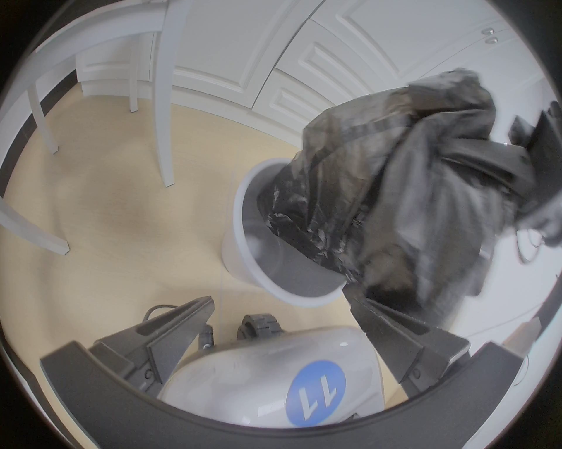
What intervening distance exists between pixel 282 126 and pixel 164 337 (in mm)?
689

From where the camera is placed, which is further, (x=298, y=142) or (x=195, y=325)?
(x=298, y=142)

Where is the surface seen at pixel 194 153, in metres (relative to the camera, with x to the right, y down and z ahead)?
(-0.268, -0.223, 0.406)

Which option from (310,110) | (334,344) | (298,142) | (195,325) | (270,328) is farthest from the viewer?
(298,142)

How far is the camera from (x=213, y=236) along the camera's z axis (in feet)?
1.220

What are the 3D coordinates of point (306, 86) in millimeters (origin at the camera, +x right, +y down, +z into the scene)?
(85, -460, 387)

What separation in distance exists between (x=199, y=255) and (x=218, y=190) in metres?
0.192

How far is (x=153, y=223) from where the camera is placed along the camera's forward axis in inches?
11.87

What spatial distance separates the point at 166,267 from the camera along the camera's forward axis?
291 mm

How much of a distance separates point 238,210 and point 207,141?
0.433 metres

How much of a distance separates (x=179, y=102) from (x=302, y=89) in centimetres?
45.6

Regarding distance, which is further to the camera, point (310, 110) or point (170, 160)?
point (310, 110)

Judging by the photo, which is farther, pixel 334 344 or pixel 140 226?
pixel 140 226

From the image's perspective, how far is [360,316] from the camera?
7.8 centimetres

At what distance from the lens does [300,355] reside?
149mm

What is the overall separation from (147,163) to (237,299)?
450mm

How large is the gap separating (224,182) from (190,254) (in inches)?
8.97

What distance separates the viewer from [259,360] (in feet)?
0.429

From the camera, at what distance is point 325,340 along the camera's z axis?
0.583 ft

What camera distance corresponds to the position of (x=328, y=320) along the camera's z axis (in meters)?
0.466

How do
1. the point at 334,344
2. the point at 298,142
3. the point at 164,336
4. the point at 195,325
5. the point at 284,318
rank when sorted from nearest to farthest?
the point at 164,336 → the point at 195,325 → the point at 334,344 → the point at 284,318 → the point at 298,142

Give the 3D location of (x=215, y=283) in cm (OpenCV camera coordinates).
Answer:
(-15.8, 14.3, 33.9)

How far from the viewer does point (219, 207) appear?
402 millimetres
